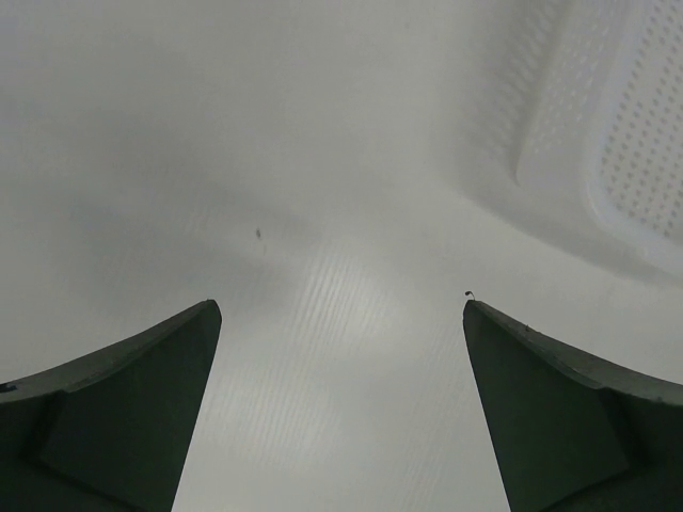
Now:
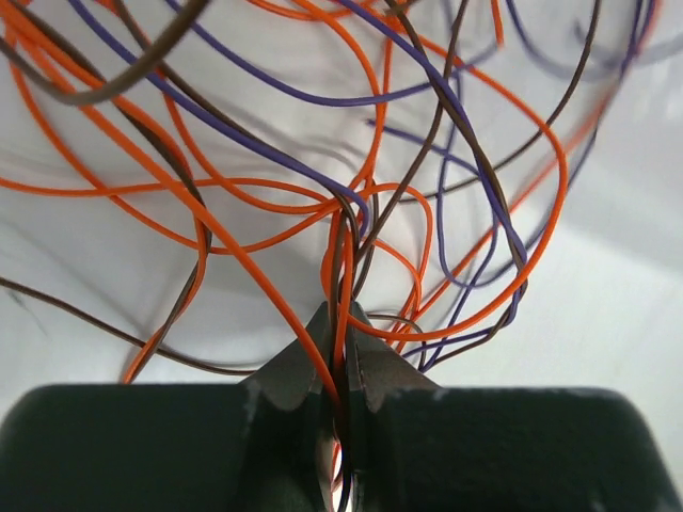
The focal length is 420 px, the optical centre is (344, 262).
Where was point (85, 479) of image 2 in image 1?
on the gripper
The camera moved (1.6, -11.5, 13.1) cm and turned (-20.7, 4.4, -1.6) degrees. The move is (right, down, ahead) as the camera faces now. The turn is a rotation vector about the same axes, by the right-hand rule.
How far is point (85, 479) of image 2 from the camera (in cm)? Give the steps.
Match in image 1: it moves with the camera, so can't triangulate
Depth by eye ≈ 2.9 cm
